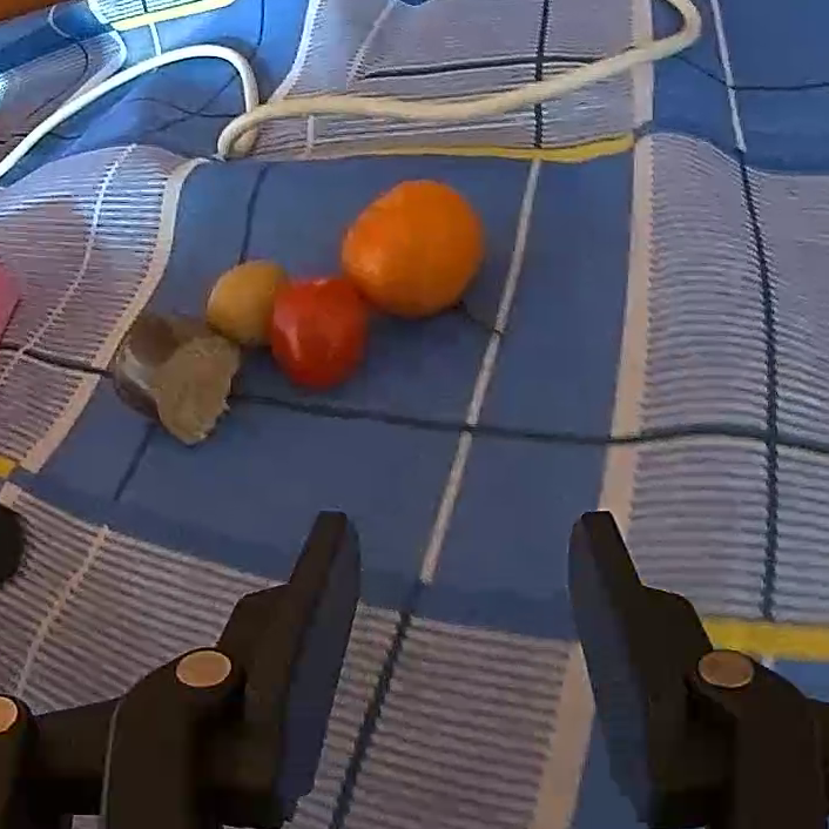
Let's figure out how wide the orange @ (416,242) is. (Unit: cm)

3.8 cm

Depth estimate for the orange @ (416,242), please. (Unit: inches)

7.7 in

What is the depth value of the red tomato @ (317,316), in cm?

19.4 cm

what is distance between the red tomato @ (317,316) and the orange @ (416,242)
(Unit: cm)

3.3 cm

